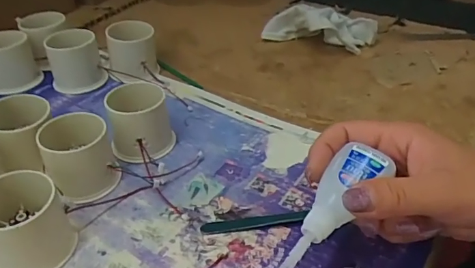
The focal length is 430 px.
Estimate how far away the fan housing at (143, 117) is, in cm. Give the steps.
Edge pixels: (123, 84), (141, 162)
Physical size ≈ 6.9 cm
Size in the image = sqrt((141 - 123)^2 + (162 - 84)^2) = 80 px
Distance from the camera = focal length * physical size / size in the image = 430 * 6.9 / 80 = 37.1 cm
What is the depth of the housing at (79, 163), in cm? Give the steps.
Edge pixels: (65, 113), (92, 201)
Physical size ≈ 7.2 cm
Size in the image = sqrt((92 - 65)^2 + (201 - 113)^2) = 92 px
Distance from the camera = focal length * physical size / size in the image = 430 * 7.2 / 92 = 33.7 cm
